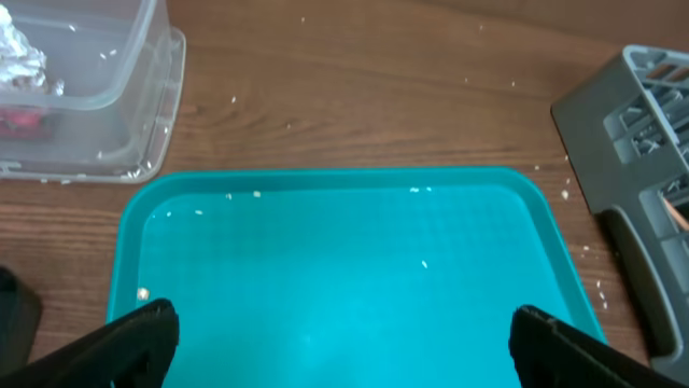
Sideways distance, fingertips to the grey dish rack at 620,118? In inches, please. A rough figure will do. Something like 12 inches right.
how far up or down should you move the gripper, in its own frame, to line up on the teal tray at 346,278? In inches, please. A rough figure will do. You'd move 5 inches down.
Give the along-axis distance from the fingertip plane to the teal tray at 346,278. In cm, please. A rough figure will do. Approximately 17 centimetres.
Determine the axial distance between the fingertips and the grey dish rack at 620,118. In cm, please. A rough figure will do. That'd be 31 centimetres.
